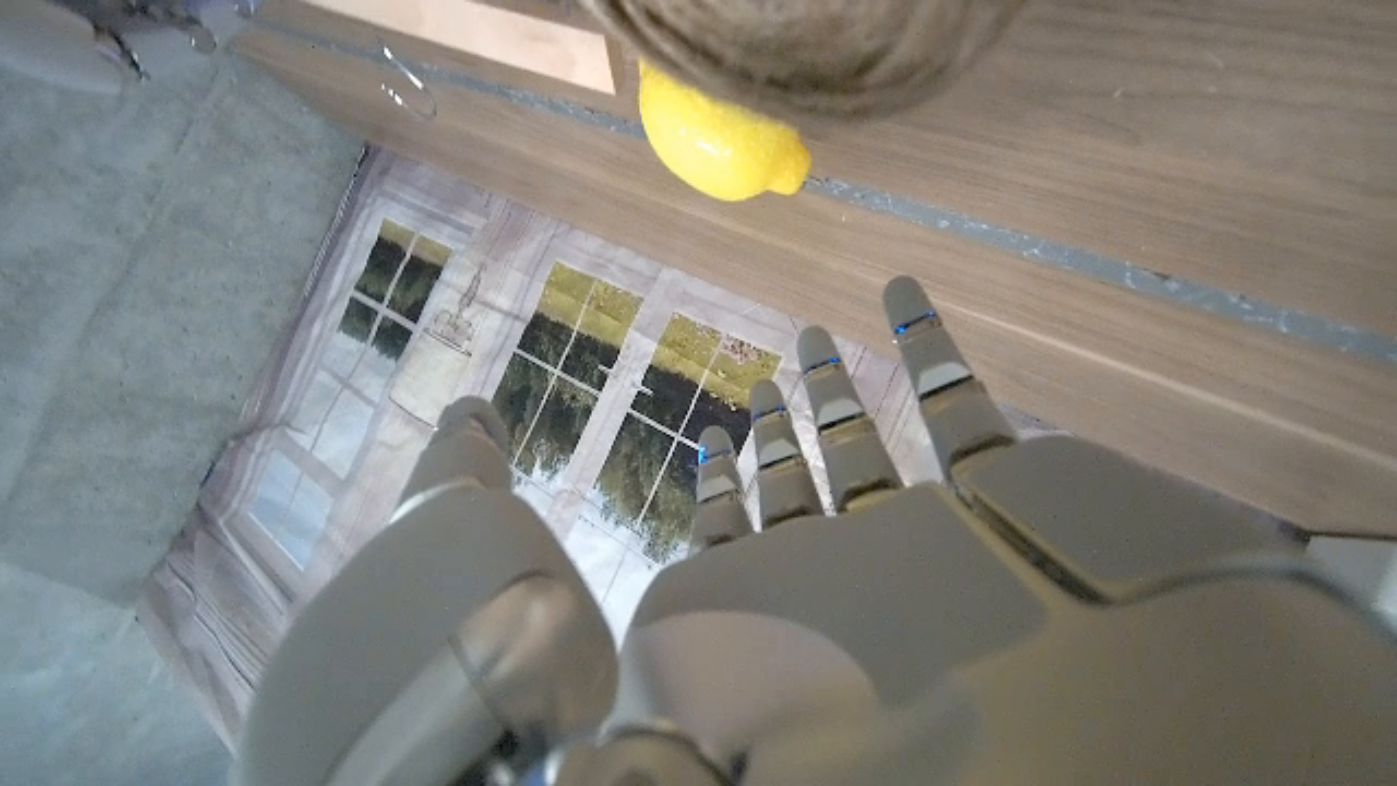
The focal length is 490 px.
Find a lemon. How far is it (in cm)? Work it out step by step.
Position in the image: (734, 153)
Endpoints: (640, 113), (800, 183)
Span in pixels = sqrt((800 - 640)^2 + (183 - 113)^2) = 175 px
Real span: about 7.9 cm
Distance = focal length * real span / span in pixels = 490 * 7.9 / 175 = 22.1 cm
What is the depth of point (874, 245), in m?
0.320
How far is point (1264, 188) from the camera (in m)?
0.163
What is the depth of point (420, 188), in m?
0.782
